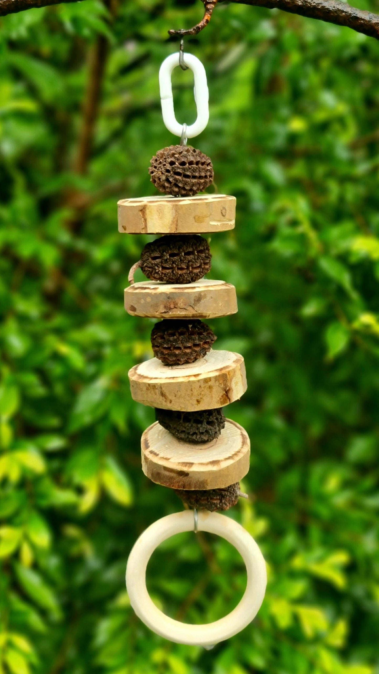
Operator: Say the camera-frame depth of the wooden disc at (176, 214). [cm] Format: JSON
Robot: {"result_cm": 41.0}
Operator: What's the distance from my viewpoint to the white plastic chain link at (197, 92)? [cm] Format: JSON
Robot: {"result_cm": 43.2}
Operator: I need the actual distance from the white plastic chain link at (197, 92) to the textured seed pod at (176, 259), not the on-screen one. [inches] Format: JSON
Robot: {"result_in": 3.1}
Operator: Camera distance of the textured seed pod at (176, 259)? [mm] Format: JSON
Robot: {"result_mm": 431}
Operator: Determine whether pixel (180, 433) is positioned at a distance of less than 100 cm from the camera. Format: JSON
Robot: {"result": true}
